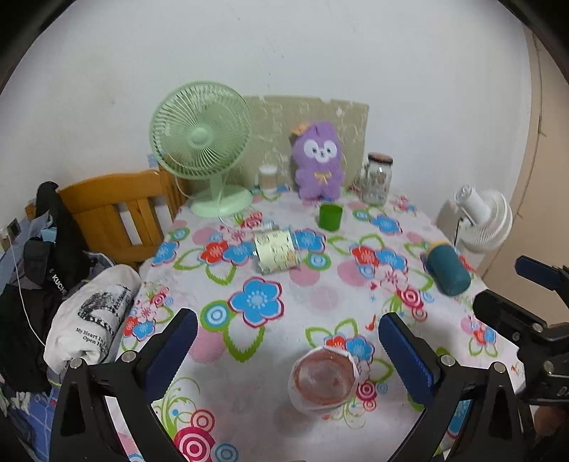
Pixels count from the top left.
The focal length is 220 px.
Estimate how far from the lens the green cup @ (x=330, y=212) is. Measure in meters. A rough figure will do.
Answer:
Close to 0.48 m.
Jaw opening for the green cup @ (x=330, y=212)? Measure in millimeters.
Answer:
About 49 mm.
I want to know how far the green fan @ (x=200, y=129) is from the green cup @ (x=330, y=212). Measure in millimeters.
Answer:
They're about 330 mm apart.
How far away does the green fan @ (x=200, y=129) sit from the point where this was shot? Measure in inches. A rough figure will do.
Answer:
14 in from the camera.
